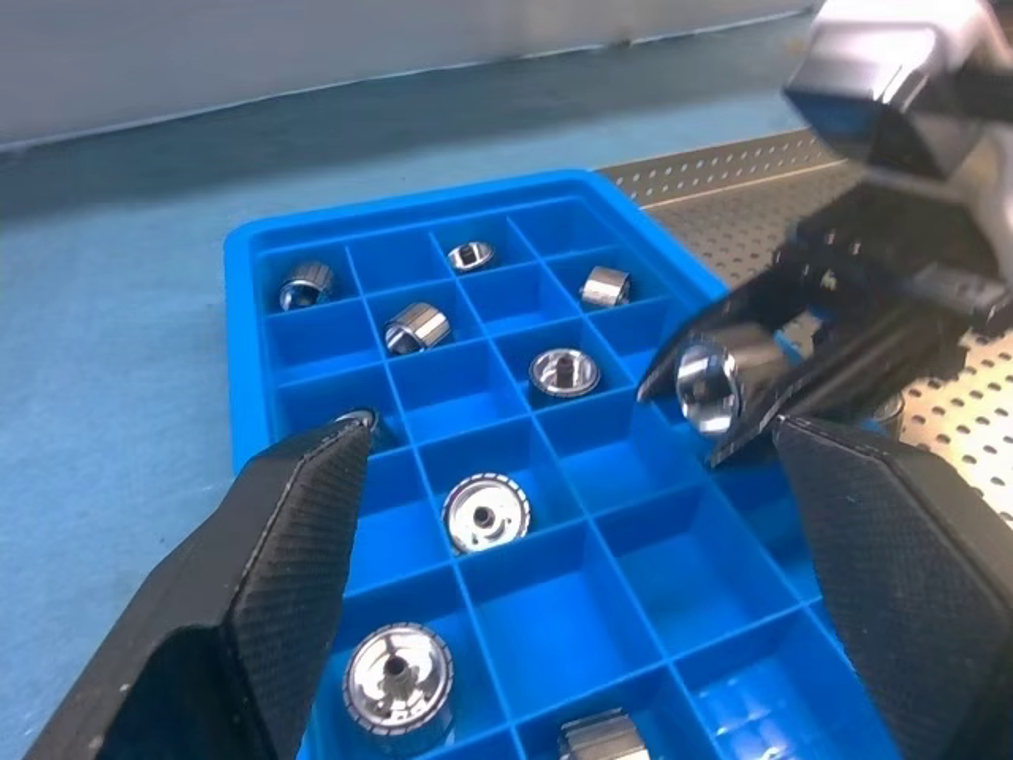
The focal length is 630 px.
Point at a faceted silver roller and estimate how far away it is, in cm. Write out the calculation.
Location: (399, 673)
Edge pixels: (344, 688), (451, 688)
Apparent size = 451 - 344 = 107 px
Physical size ~ 3.3 cm
Distance = focal length * physical size / apparent size = 630 * 3.3 / 107 = 19.4 cm
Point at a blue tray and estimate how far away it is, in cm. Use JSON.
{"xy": [630, 608], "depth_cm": 21.4}
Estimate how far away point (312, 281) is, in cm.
36.1
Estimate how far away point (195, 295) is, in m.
0.408
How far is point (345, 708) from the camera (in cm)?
19.6
